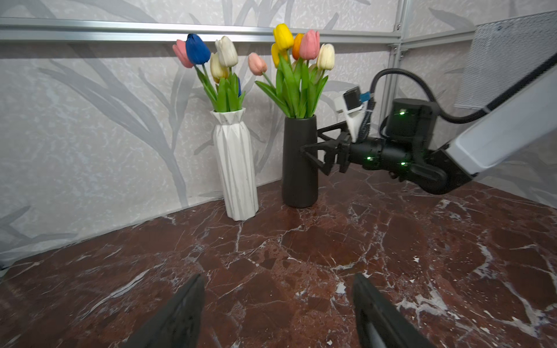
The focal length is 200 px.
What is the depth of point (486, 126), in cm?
26.1
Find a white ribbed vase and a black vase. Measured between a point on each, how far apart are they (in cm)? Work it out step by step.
White ribbed vase: at (231, 135), depth ~ 39.6 cm
Black vase: at (300, 185), depth ~ 48.2 cm
Gap across the image ~ 18.1 cm
Depth gap = 48.2 - 39.6 = 8.6 cm
Total distance = sqrt(gap across the image**2 + depth gap**2) = sqrt(18.1**2 + 8.6**2) = 20.0 cm
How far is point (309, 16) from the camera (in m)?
0.559
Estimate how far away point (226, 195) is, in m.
0.459
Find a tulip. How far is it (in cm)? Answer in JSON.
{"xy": [281, 32], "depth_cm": 36.1}
